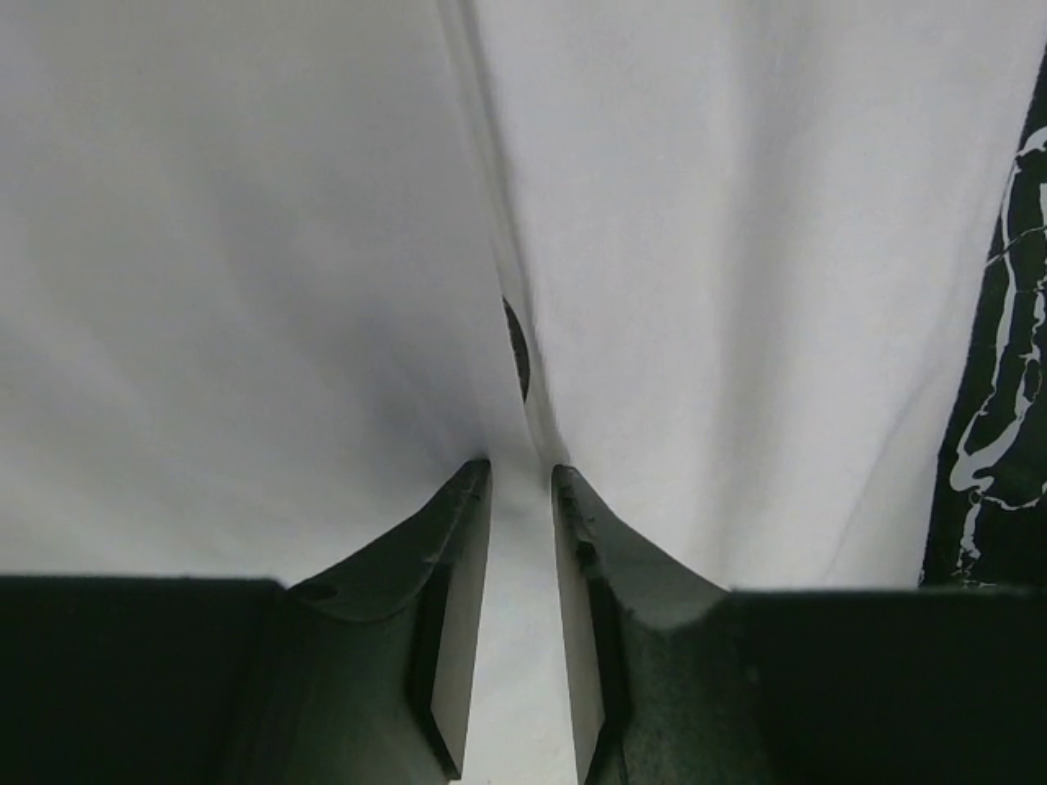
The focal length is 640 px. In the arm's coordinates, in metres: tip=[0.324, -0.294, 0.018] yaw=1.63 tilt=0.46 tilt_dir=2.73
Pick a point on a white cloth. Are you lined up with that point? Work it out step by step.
White cloth: pixel (256, 352)
Spot straight below the gripper: (513, 469)
Offset right in the image ≈ -0.053 m
Offset up in the image ≈ 0.034 m
Image right, in the arm's axes = (cos(yaw), sin(yaw)) = (cos(1.63), sin(1.63)) = (-0.059, 0.998)
Image up, in the arm's axes = (-sin(yaw), cos(yaw)) = (-0.998, -0.059)
Move = offset right × image right + offset up × image up = -0.053 × (-0.059, 0.998) + 0.034 × (-0.998, -0.059) = (-0.031, -0.055) m
New position = tip + move = (0.324, -0.294) + (-0.031, -0.055) = (0.293, -0.349) m
Distance to move = √((-0.031)² + (-0.055)²) = 0.063 m
Lined up (within 0.02 m)? 0.063 ≥ 0.02, so no
